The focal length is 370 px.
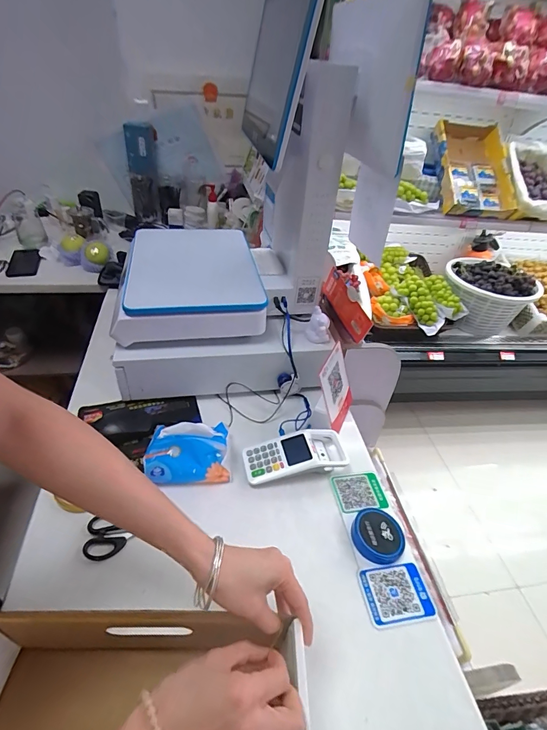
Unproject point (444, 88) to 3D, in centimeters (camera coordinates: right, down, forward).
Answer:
(45.9, -74.4, 100.5)

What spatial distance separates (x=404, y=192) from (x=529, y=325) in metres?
0.786

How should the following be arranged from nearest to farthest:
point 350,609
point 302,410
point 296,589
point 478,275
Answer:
point 296,589
point 350,609
point 302,410
point 478,275

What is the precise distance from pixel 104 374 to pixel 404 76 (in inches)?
30.53

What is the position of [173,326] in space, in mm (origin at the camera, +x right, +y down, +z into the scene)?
(-174, -66, 647)

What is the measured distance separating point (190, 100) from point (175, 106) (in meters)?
0.046

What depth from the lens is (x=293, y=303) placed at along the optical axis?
2.481 feet

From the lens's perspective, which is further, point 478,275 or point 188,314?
point 478,275

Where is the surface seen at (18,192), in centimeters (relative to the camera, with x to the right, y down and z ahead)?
(-71.0, -48.0, 104.1)

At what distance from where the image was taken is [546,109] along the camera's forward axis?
1123 millimetres

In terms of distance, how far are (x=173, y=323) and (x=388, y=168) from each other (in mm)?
421

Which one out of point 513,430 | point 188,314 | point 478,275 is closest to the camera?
point 188,314

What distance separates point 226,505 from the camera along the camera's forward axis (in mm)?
581

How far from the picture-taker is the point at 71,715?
384 mm

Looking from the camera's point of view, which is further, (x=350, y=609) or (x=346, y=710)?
(x=350, y=609)

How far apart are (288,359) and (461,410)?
4.627ft

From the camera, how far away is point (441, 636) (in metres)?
0.466

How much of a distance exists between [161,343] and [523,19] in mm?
1237

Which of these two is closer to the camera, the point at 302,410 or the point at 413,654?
the point at 413,654

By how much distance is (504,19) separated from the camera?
98.3 cm

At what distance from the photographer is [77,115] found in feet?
3.337

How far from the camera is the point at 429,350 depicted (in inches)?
59.32

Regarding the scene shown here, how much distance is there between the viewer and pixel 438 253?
178.9 centimetres
